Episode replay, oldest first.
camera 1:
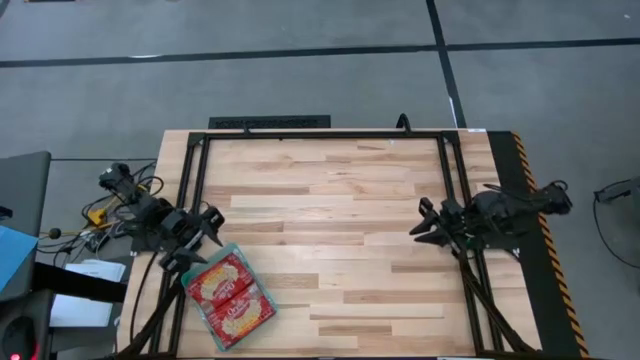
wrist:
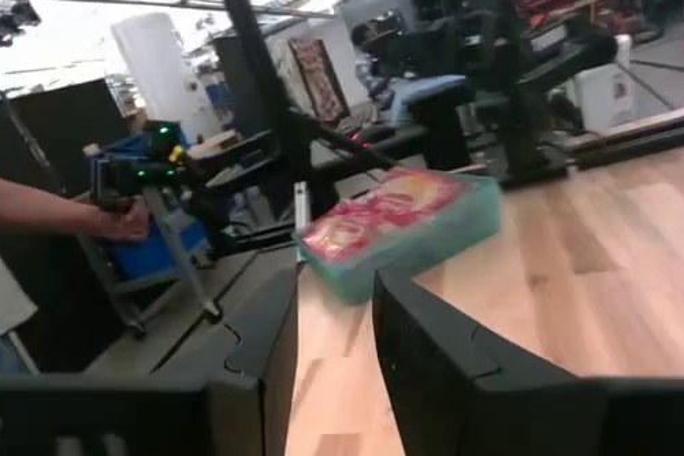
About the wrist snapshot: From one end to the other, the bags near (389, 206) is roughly 257 millimetres.
